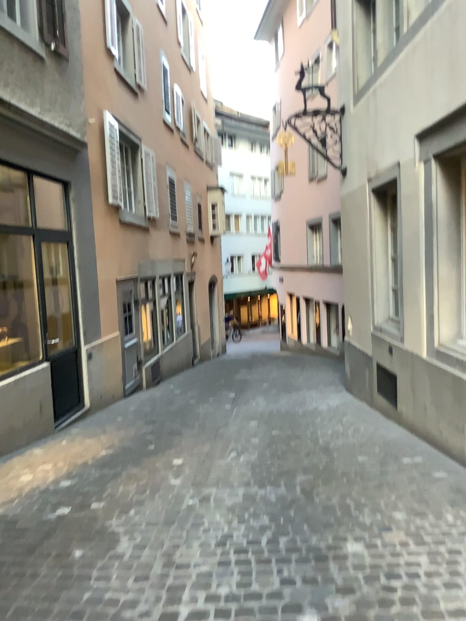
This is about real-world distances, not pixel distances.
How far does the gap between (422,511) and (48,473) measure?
9.41 feet

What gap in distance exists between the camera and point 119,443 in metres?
4.82

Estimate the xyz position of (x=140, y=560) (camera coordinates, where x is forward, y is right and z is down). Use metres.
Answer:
(2.82, -0.50, 1.41)

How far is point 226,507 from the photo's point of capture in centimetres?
346

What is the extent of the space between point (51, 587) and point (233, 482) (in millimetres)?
1582

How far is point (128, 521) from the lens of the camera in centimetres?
333

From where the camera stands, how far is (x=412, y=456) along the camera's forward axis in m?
4.08

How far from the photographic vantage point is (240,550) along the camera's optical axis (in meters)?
2.85

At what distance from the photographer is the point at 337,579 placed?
2.51 m

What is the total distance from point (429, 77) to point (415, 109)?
13.0 inches

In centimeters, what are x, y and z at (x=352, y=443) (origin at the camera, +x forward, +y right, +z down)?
(450, 105, 122)

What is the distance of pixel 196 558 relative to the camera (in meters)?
2.81

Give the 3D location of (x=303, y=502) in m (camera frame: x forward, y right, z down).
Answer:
(3.48, 0.48, 1.34)

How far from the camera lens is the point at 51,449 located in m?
4.71

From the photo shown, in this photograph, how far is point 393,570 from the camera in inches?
102
